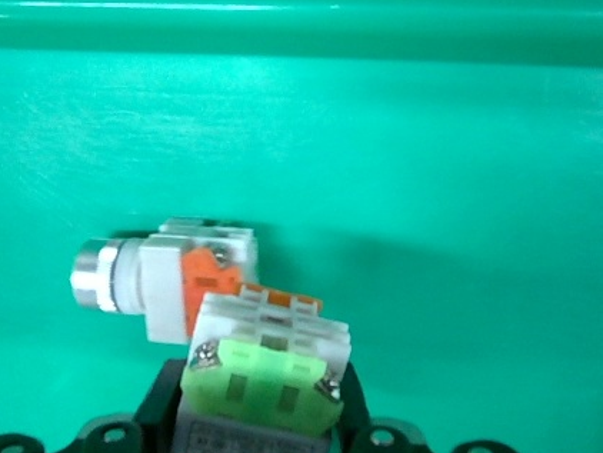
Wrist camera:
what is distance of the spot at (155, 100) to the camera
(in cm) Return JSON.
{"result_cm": 19.4}
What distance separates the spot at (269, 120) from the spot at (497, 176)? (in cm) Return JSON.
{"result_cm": 8.1}
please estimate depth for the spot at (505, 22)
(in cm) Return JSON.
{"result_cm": 14.9}
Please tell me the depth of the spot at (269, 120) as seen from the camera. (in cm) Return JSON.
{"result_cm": 19.2}
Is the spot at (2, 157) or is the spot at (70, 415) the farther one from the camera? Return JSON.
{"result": "spot at (70, 415)"}
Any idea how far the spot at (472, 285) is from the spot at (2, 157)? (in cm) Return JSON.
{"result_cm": 18.4}
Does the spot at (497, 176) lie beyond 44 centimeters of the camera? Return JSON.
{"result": false}
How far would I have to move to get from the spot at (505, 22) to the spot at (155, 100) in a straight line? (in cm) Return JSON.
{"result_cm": 11.7}
